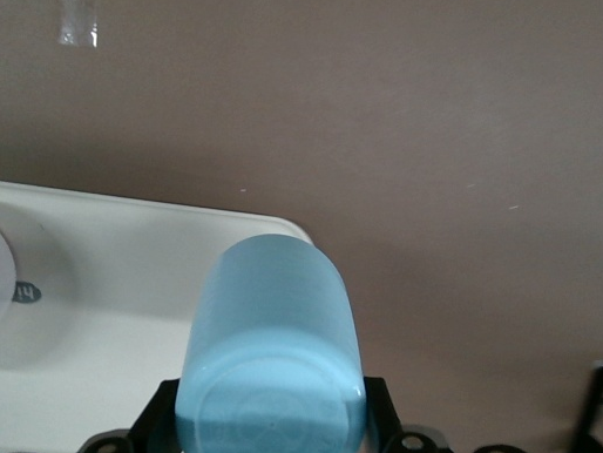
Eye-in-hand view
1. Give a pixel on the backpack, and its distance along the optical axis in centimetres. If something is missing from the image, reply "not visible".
not visible
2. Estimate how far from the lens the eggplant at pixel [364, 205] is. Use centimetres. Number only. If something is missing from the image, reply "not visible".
not visible
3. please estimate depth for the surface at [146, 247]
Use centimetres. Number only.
31.3
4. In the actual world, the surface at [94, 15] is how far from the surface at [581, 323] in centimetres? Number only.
41.9
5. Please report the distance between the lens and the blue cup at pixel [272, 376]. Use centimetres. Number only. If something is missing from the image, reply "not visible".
12.3
